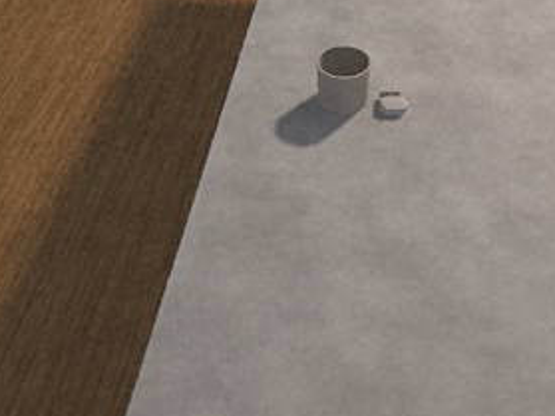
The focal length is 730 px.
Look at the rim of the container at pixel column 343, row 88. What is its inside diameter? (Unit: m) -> 0.05
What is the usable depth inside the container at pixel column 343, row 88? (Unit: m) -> 0.04
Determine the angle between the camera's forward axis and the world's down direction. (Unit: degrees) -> 42
